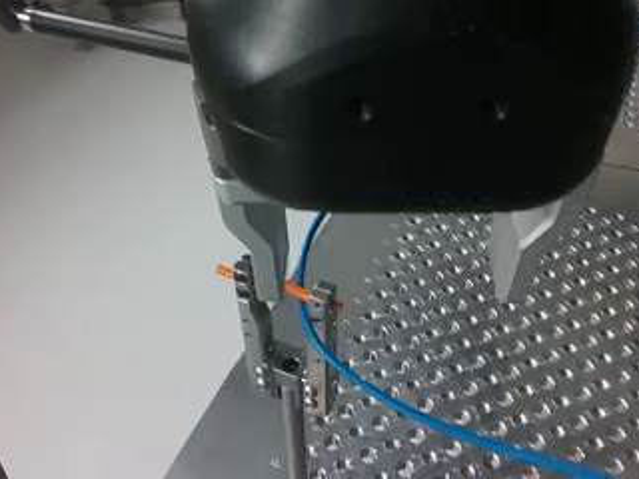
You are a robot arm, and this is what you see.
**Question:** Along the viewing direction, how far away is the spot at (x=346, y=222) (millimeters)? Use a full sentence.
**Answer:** The distance between the lens and the spot at (x=346, y=222) is 447 millimeters.

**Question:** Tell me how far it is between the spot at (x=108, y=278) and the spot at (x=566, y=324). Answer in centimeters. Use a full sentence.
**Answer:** Measured point to point, the spot at (x=108, y=278) and the spot at (x=566, y=324) are 122.6 centimeters apart.

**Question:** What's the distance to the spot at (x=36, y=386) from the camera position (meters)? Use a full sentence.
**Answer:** The spot at (x=36, y=386) has a depth from the camera of 1.213 meters.

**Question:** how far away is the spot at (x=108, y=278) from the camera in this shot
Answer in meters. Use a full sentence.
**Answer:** Relative to the camera, the spot at (x=108, y=278) sits at a depth of 1.419 meters.

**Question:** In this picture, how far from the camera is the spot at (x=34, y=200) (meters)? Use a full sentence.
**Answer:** In camera coordinates, the spot at (x=34, y=200) has a depth of 1.625 meters.

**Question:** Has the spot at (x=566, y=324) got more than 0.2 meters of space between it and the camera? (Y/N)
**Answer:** Y.

